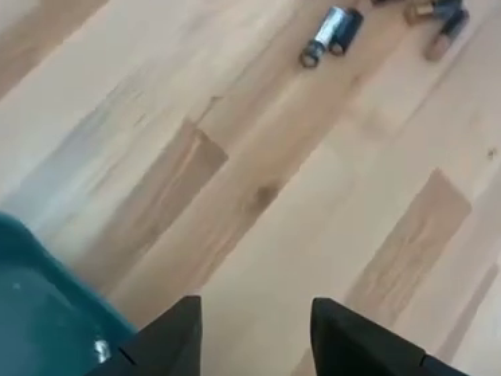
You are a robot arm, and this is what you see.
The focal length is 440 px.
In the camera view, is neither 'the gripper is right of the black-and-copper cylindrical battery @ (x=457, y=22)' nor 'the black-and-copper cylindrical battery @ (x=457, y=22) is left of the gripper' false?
no
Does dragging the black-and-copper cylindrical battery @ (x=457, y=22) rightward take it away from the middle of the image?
yes
